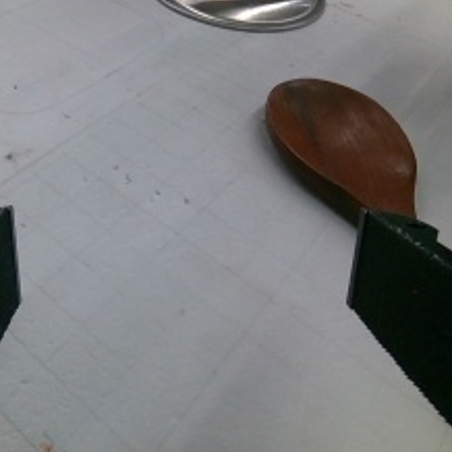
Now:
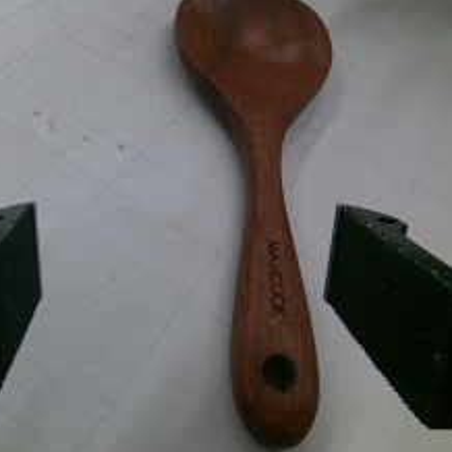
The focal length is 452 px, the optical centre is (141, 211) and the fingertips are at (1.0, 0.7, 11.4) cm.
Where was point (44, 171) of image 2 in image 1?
[123, 217]
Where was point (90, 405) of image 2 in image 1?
[163, 415]
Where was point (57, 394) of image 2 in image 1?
[136, 404]
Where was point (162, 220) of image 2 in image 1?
[223, 266]
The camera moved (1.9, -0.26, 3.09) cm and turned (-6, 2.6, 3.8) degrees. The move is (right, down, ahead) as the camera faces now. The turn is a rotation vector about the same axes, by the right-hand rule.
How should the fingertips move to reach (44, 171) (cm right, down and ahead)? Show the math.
In image 1: (123, 217)
Lens distortion: small
With the camera's turn undone = (123, 217) rotated by (6, -2.6, -3.8) degrees = (101, 171)
Parallax in x = 101 - 44 = 57 px
Pixels from centre = 101 - 141 = -40 px
Depth = (focal length * move right - pixels from centre * move ahead) / parallax = (452 * 1.9 - (-40) * 3.09) / 57 = (858.8 - (-123.6)) / 57 = 982.4 / 57 = 17.2 cm
Right of the camera = (x - centre x) * depth / focal length = (44 - 141) * 17.2 / 452 = -3.7 cm
Down from the camera = (y - centre y) * depth / focal length = (171 - 211) * 17.2 / 452 = -1.5 cm
From the fingertips = (right, down, depth) - fingertips = (-3.7, -1.5, 17.2) - (1.0, 0.7, 11.4) = (-4.7, -2.2, 5.8) cm
Is that point where the fingertips would close? no
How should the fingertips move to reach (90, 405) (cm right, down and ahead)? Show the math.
In image 1: (163, 415)
Lens distortion: small
With the camera's turn undone = (163, 415) rotated by (6, -2.6, -3.8) degrees = (153, 359)
Parallax in x = 153 - 90 = 63 px
Pixels from centre = 153 - 141 = 12 px
Depth = (focal length * move right - pixels from centre * move ahead) / parallax = (452 * 1.9 - 12 * 3.09) / 63 = (858.8 - 37.08) / 63 = 821.72 / 63 = 13.0 cm
Right of the camera = (x - centre x) * depth / focal length = (90 - 141) * 13.0 / 452 = -1.5 cm
Down from the camera = (y - centre y) * depth / focal length = (405 - 211) * 13.0 / 452 = 5.6 cm
From the fingertips = (right, down, depth) - fingertips = (-1.5, 5.6, 13.0) - (1.0, 0.7, 11.4) = (-2.5, 4.9, 1.6) cm
Is that point where the fingertips would close? no
